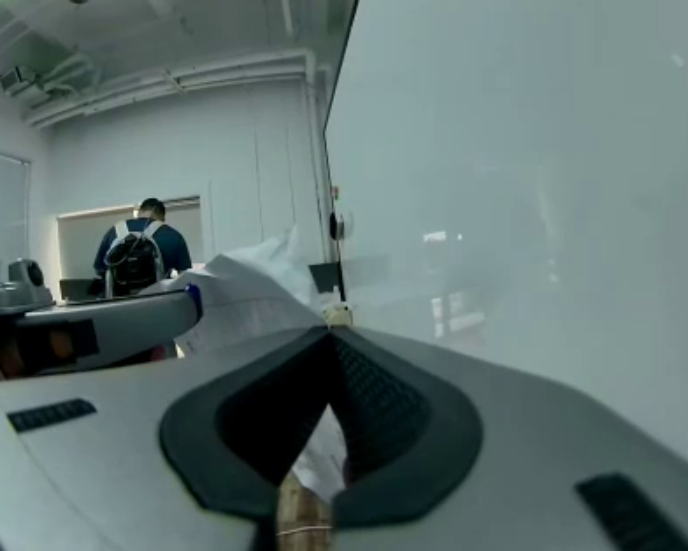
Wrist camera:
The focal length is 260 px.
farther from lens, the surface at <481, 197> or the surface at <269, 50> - The surface at <269, 50>.
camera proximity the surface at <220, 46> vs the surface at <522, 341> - The surface at <522, 341>.
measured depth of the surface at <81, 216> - 6.7 feet.
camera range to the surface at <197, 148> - 6.5 feet.
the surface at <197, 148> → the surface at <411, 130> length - 7.8 feet.
